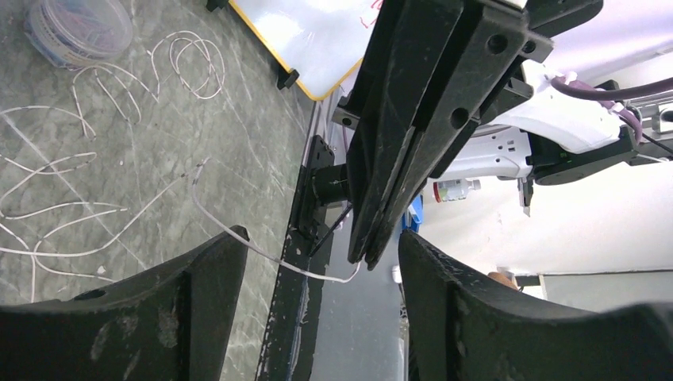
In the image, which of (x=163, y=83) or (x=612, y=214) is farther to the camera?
(x=612, y=214)

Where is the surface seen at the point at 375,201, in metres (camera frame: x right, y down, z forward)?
(0.018, 0.004, 0.158)

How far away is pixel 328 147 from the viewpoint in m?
0.663

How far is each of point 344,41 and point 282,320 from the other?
446 mm

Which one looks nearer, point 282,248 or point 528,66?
point 528,66

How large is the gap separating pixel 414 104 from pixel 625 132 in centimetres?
36.2

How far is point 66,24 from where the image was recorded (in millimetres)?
256

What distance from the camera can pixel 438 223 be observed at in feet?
6.345

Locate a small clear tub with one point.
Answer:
(77, 27)

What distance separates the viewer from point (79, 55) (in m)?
0.267

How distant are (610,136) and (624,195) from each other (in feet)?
4.867

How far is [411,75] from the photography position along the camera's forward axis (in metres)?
0.147

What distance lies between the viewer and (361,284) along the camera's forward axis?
715 mm

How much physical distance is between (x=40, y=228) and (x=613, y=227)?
85.98 inches

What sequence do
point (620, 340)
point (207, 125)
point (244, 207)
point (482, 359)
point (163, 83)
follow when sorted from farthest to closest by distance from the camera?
point (244, 207) > point (207, 125) > point (163, 83) > point (482, 359) > point (620, 340)

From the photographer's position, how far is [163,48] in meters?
0.381

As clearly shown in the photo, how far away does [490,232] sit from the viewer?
1918mm

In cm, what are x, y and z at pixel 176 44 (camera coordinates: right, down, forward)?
(-18.6, -17.3, 39.8)
